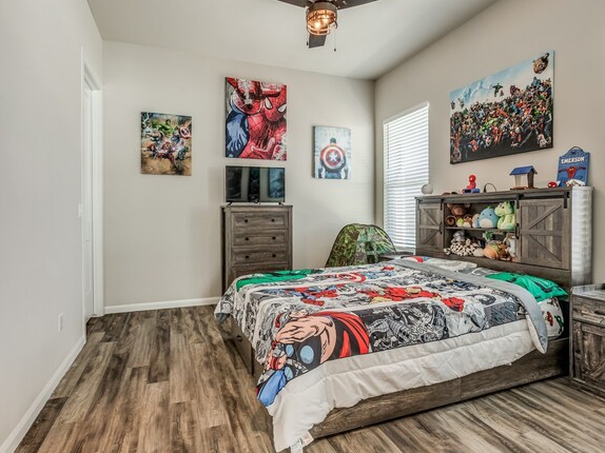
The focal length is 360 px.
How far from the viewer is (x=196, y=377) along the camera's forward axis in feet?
8.70

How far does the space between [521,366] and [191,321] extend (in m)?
3.14

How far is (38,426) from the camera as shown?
6.77 feet

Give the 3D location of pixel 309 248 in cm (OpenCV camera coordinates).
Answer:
(10, 32, 530)

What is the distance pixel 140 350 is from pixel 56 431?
1.20 metres

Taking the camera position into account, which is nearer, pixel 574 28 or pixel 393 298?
pixel 393 298

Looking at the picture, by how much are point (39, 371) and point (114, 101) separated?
3.25 metres

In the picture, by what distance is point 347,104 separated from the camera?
5.51 metres

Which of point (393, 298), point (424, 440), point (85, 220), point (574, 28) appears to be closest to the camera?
point (424, 440)

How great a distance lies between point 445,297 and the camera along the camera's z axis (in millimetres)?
2377

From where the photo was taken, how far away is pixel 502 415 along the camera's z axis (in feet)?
6.86

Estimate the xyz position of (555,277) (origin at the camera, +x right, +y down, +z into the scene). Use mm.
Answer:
(1951, 393, 2750)

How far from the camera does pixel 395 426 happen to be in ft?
6.58

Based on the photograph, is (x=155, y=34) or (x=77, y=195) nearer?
(x=77, y=195)

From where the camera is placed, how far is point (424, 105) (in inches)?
179

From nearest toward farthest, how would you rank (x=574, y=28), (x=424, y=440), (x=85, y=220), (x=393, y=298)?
(x=424, y=440) → (x=393, y=298) → (x=574, y=28) → (x=85, y=220)

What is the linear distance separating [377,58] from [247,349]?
13.2 feet

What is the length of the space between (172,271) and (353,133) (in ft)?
10.8

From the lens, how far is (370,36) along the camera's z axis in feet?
13.7

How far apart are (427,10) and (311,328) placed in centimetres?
344

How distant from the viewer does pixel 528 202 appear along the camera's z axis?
2965mm

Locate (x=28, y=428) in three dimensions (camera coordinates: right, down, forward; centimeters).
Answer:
(-150, 111, 203)

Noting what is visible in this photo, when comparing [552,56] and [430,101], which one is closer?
[552,56]
